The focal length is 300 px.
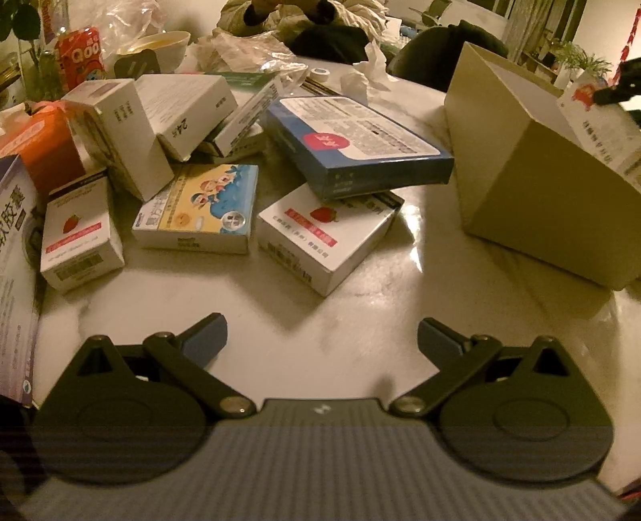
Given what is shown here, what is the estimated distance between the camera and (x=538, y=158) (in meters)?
0.155

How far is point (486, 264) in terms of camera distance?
0.213 meters

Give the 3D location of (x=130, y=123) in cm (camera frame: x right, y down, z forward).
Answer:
(-11.1, -7.2, 13.5)

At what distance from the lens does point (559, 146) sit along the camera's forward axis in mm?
141

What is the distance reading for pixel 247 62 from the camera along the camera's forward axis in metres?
0.290

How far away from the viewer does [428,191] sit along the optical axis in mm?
254

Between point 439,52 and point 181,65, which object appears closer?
point 181,65

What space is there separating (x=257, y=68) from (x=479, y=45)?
831 millimetres

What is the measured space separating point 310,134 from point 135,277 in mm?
151

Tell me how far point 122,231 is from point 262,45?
13.48 inches

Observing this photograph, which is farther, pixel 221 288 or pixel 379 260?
pixel 379 260

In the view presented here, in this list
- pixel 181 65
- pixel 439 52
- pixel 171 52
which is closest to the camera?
pixel 171 52

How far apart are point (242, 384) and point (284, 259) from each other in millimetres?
76

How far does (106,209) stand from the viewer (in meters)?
0.153

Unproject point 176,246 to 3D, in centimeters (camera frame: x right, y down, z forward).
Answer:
(-9.2, -0.1, 17.2)

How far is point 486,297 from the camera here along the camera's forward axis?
0.193 meters

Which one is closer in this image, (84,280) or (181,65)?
(84,280)

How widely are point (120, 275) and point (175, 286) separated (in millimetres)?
41

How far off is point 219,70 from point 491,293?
366 mm

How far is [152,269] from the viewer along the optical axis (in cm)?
16.7

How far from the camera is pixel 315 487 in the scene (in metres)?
0.037

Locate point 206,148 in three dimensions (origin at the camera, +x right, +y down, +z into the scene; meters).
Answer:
(-0.084, -0.072, 0.196)

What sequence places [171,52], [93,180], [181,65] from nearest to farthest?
[93,180], [171,52], [181,65]
